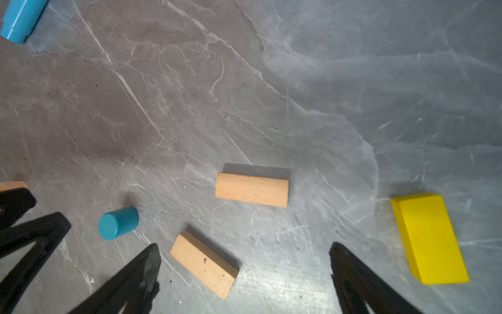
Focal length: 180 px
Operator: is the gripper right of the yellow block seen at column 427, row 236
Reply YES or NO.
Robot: NO
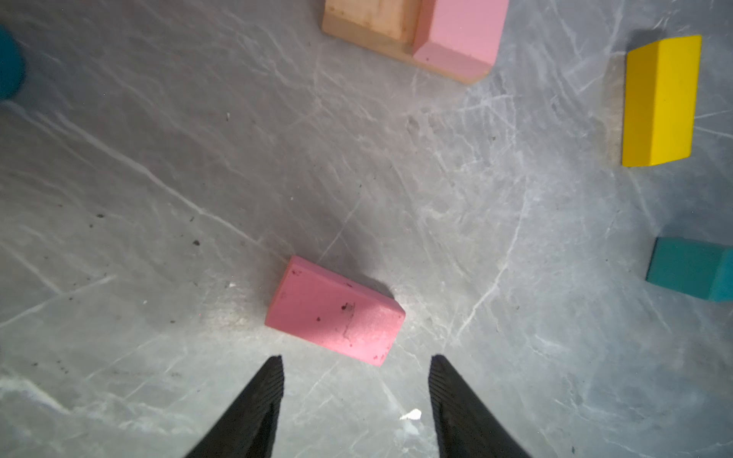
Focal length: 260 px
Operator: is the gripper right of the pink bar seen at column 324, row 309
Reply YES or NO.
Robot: YES
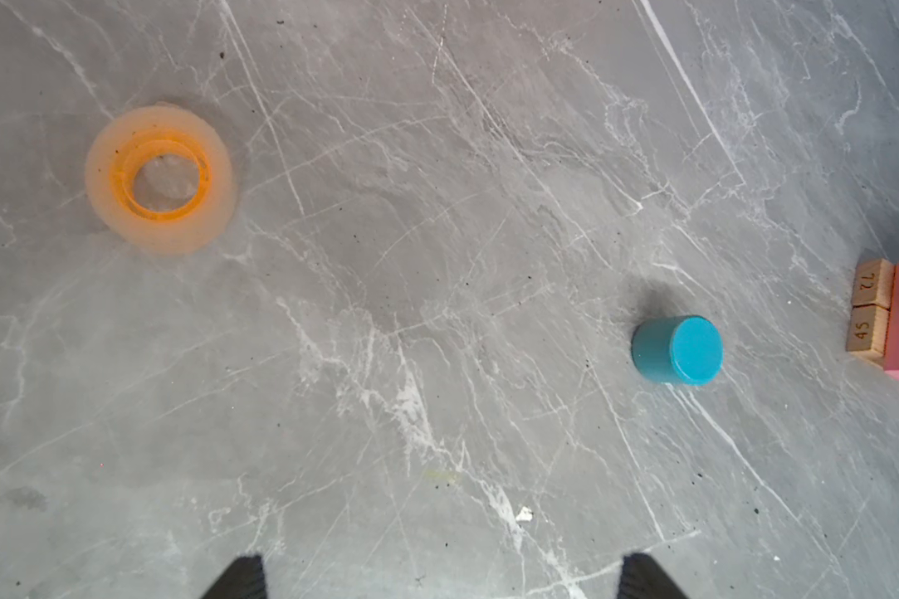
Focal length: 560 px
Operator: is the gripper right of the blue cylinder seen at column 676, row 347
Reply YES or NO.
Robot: NO
